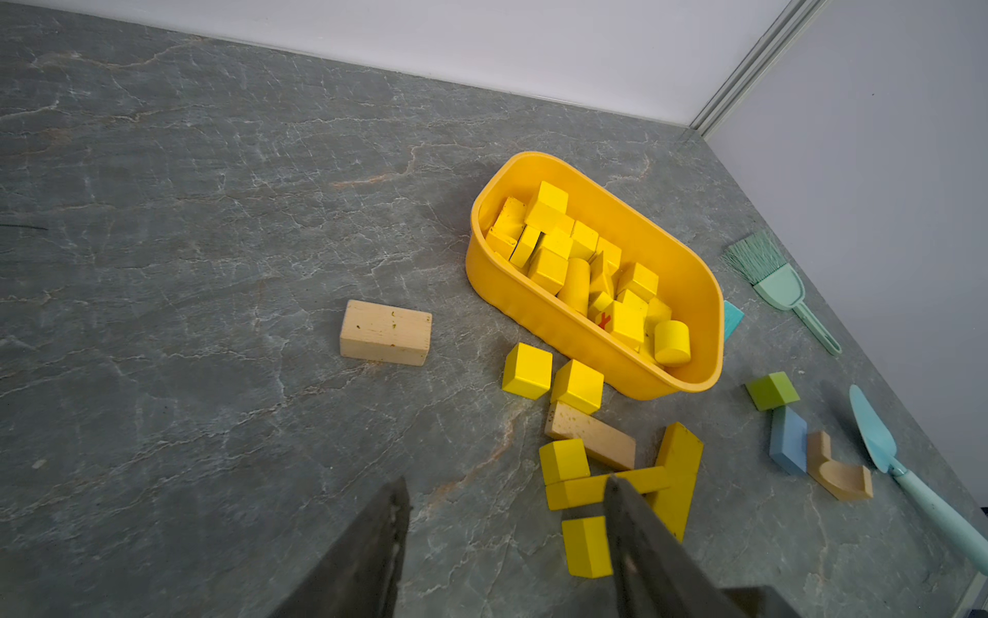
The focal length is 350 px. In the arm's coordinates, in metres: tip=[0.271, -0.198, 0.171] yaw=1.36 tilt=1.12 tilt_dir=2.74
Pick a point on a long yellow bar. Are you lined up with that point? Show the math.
Long yellow bar: at (588, 488)
Spot straight below the gripper: (407, 536)
Gap right in the picture ≈ 0.114 m
Gap up in the picture ≈ 0.026 m
Picture right, in the arm's axes = (cos(yaw), sin(yaw)) = (cos(1.36), sin(1.36)) = (0.209, 0.978)
Picture up, in the arm's axes = (-sin(yaw), cos(yaw)) = (-0.978, 0.209)
Move = gap right × picture right + gap up × picture up = 0.114 × (0.209, 0.978) + 0.026 × (-0.978, 0.209) = (-0.002, 0.117) m
Goal = tip + move = (0.271, -0.198) + (-0.002, 0.117) = (0.269, -0.081) m
Distance to move = √((-0.002)² + 0.117²) = 0.117 m
Lined up (within 0.02 m)? 0.117 ≥ 0.02, so no
